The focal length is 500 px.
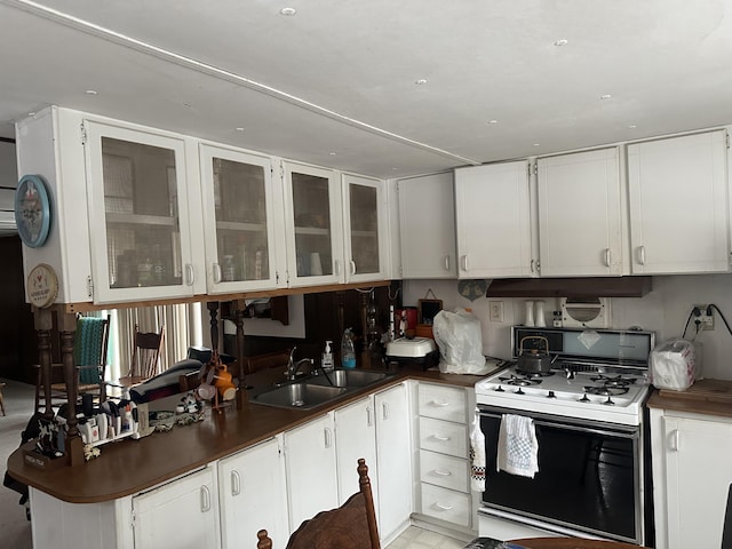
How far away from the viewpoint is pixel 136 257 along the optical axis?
6.70ft

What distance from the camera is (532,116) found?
2174mm

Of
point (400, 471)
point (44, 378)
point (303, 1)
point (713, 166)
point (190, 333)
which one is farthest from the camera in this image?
point (190, 333)

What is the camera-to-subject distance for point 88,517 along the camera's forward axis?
174 cm

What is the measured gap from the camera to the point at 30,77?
61.3 inches

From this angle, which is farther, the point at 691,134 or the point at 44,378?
the point at 691,134

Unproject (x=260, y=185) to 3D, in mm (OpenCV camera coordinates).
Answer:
(-551, -462, 2615)

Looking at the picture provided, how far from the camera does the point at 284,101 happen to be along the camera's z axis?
186 cm

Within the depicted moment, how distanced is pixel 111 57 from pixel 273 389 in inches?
76.4

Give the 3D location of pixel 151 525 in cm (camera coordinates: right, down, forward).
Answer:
(-74, 87, 174)

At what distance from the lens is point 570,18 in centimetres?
132

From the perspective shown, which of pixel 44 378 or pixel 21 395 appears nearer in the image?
pixel 44 378

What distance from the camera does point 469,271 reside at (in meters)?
3.16

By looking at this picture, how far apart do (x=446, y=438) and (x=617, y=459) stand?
94 cm

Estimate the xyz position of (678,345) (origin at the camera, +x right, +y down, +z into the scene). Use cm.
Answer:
(164, 37, 263)

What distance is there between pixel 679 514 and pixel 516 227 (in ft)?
5.42

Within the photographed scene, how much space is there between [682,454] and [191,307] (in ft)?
17.0

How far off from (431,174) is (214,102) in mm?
1849

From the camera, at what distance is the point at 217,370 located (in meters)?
2.59

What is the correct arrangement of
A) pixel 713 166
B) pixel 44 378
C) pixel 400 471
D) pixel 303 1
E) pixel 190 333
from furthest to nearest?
pixel 190 333 > pixel 400 471 > pixel 713 166 > pixel 44 378 > pixel 303 1

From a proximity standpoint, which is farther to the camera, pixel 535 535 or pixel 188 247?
pixel 535 535

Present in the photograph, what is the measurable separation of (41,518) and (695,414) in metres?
2.79

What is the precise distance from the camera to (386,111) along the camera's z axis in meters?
2.04
